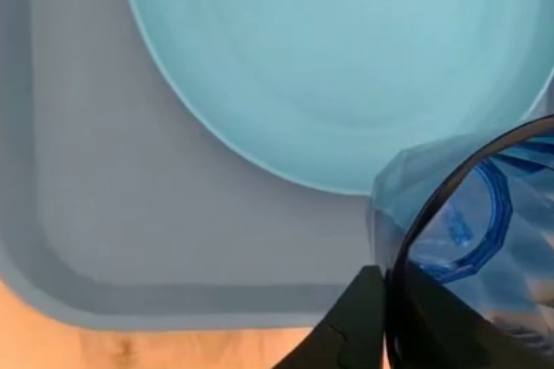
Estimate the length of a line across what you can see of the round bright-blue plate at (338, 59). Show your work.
True span ≈ 22.3 cm
Edge pixels: (165, 76), (551, 76)
Apparent span = 551 - 165 = 386 px
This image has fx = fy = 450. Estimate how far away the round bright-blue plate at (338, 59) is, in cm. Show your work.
Depth = focal length * true span / apparent span = 450 * 22.3 / 386 = 26.0 cm
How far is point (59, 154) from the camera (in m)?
0.244
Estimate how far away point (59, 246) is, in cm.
25.2
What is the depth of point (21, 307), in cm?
25.4
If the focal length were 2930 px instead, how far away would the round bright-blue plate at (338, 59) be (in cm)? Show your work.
Depth = focal length * true span / apparent span = 2930 * 22.3 / 386 = 169.3 cm
